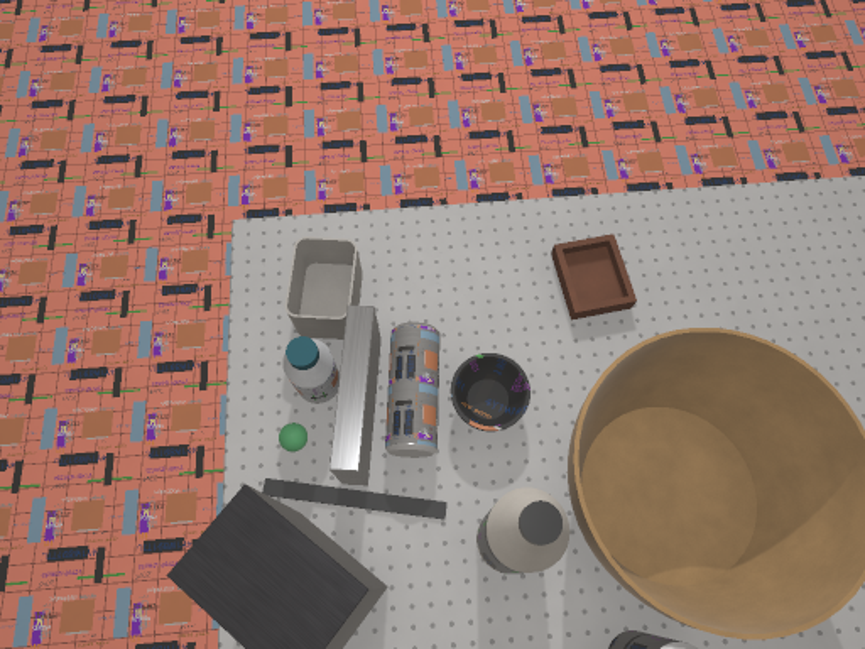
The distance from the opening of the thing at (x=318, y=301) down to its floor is 59 mm.
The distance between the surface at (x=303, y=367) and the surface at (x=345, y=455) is 93 mm.
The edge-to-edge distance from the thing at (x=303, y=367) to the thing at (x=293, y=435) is 28 mm.
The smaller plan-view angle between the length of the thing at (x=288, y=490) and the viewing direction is 83 deg.
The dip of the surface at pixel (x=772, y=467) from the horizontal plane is 70 deg.
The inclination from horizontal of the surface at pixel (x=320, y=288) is 0 deg.
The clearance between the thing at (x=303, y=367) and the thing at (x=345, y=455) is 13 mm.
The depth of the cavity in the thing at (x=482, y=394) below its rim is 32 mm.
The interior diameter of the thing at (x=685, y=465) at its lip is 243 mm.
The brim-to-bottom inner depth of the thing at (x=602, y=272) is 15 mm.
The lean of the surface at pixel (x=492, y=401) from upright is 90 deg.
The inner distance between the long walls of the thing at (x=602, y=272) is 57 mm.
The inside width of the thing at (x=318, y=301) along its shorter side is 63 mm.
